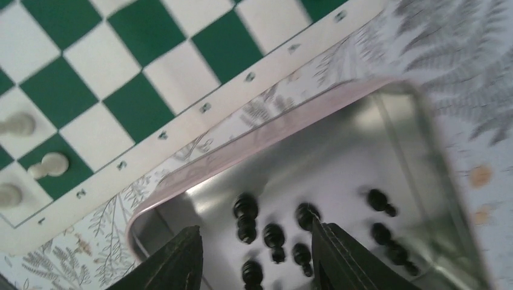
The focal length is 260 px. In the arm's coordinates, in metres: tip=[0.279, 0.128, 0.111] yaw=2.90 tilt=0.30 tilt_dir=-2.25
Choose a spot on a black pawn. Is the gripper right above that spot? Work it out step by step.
Black pawn: pixel (273, 234)
Spot straight below the gripper: (247, 170)
Error right in the image: about 0.017 m
Error up in the image: about -0.049 m
Image right, in the arm's axes = (cos(yaw), sin(yaw)) = (cos(2.90), sin(2.90)) = (-0.971, 0.239)
Image up, in the arm's axes = (-sin(yaw), cos(yaw)) = (-0.239, -0.971)
Move = error right * image right + error up * image up = 0.017 * (-0.971, 0.239) + (-0.049) * (-0.239, -0.971) = (-0.005, 0.052) m
Target = tip + move = (0.279, 0.128) + (-0.005, 0.052) = (0.274, 0.180) m
Distance to move = sqrt((-0.005)^2 + 0.052^2) = 0.052 m
Lined up (within 0.02 m)? 0.052 >= 0.02, so no
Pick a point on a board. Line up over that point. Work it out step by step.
Board: pixel (129, 72)
Spot straight below the gripper: (247, 170)
Error right in the image: about -0.077 m
Error up in the image: about 0.072 m
Image right, in the arm's axes = (cos(yaw), sin(yaw)) = (cos(2.90), sin(2.90)) = (-0.971, 0.239)
Image up, in the arm's axes = (-sin(yaw), cos(yaw)) = (-0.239, -0.971)
Move = error right * image right + error up * image up = -0.077 * (-0.971, 0.239) + 0.072 * (-0.239, -0.971) = (0.058, -0.088) m
Target = tip + move = (0.279, 0.128) + (0.058, -0.088) = (0.337, 0.040) m
Distance to move = sqrt(0.058^2 + (-0.088)^2) = 0.105 m
Lined up to begin with (within 0.02 m)? 0.105 >= 0.02, so no
